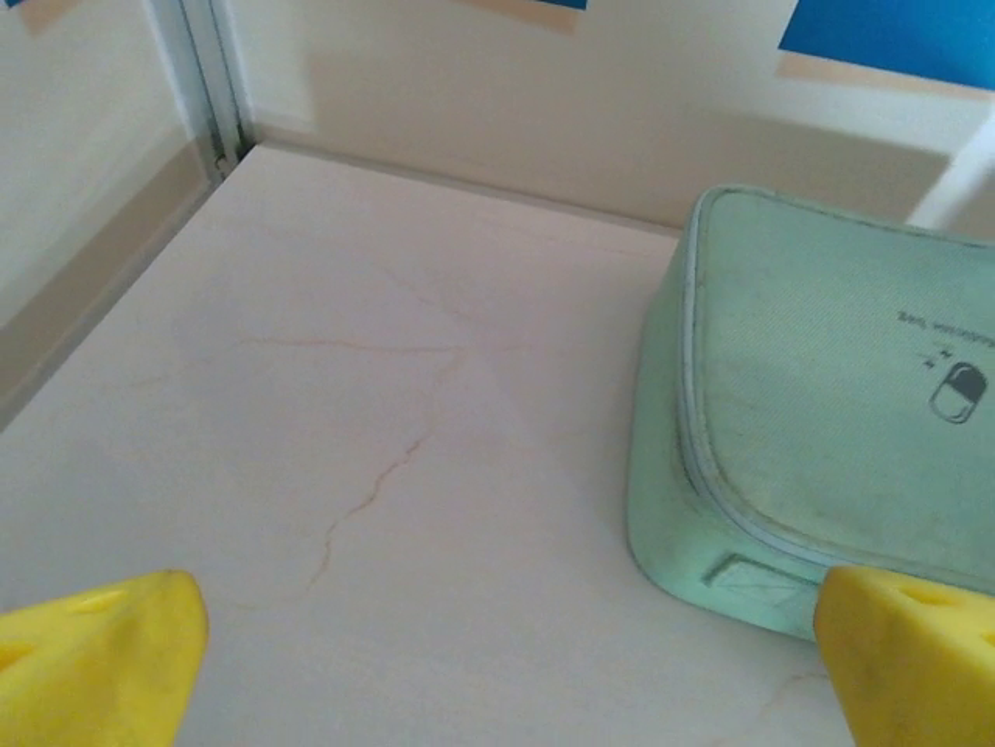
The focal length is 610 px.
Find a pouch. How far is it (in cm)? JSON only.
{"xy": [840, 389], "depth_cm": 26.5}
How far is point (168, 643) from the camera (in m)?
0.086
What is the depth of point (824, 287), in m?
0.302
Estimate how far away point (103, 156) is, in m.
0.407
